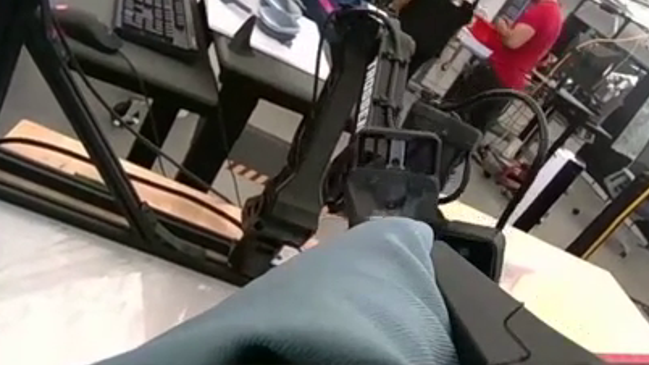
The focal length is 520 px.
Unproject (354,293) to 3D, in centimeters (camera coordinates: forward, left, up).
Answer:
(7.7, -0.5, -1.6)

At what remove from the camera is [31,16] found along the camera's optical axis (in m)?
0.539

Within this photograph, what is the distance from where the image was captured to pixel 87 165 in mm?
753

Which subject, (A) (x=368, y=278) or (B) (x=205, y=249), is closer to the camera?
(A) (x=368, y=278)

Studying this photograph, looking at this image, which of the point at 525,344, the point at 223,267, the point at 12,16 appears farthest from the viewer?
the point at 223,267

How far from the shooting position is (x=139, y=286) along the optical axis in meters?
0.654

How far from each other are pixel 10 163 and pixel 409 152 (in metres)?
0.538

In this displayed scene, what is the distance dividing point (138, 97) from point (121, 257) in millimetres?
413

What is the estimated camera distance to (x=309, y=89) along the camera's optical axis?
42.23 inches

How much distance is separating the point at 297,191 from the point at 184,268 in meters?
0.186

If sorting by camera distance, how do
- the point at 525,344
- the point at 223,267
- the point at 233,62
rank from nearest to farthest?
the point at 525,344, the point at 223,267, the point at 233,62

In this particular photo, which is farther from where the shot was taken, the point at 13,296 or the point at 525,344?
the point at 13,296

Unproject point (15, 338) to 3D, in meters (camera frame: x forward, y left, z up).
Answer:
(0.529, 0.300, -0.152)

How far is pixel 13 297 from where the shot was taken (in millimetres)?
561

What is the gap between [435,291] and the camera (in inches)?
3.14

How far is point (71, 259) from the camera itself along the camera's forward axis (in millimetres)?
634

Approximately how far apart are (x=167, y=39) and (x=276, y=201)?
1.689 ft

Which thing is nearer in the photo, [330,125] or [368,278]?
[368,278]

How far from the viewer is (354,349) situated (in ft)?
0.202

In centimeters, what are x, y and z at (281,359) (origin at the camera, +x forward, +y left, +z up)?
(6.3, 0.5, -2.1)

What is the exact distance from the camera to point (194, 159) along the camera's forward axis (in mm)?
1101

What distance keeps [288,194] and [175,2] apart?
2.376 feet

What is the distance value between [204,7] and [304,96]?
0.321 m
